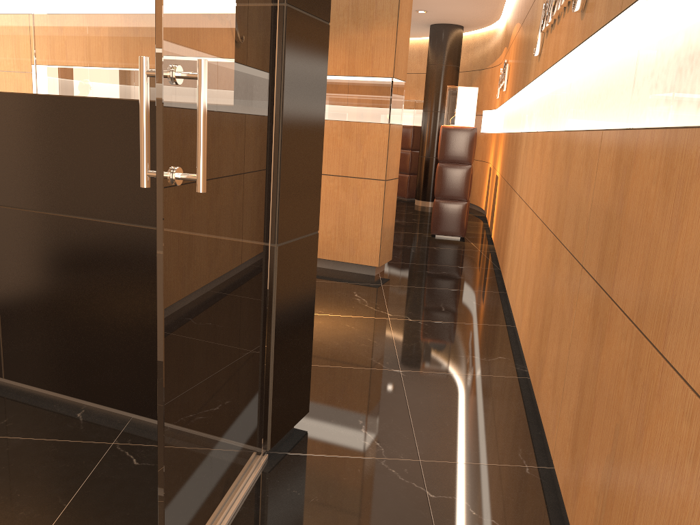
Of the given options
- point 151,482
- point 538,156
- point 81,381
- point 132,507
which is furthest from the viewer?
point 538,156

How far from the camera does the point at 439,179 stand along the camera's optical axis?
8.10m

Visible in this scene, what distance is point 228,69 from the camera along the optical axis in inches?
69.9

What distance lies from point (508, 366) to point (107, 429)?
7.69 feet

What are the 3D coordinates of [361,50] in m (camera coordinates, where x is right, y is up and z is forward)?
(0.10, 1.92, 5.50)

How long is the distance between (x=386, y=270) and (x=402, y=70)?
1.94 metres

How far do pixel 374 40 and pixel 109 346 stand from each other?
381cm

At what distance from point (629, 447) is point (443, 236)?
6.85 metres

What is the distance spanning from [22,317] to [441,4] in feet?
26.8

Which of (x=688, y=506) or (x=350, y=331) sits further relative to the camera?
(x=350, y=331)

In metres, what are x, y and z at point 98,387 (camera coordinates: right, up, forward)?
(-1.17, -0.58, 2.82)

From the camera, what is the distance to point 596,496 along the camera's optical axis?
181 centimetres

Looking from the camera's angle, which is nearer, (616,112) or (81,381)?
(616,112)

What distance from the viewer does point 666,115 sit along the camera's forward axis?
155 cm

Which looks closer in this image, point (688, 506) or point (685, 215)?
point (688, 506)

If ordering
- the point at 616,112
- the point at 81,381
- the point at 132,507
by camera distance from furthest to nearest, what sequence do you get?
the point at 81,381 → the point at 132,507 → the point at 616,112

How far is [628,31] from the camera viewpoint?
79.4 inches

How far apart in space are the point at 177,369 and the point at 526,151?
3.87 metres

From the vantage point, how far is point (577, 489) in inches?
80.7

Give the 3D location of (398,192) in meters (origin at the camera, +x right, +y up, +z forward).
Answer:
(1.02, 1.46, 12.59)

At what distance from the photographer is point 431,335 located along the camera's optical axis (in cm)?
427

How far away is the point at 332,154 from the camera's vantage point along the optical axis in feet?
19.0

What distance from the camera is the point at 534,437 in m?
2.92
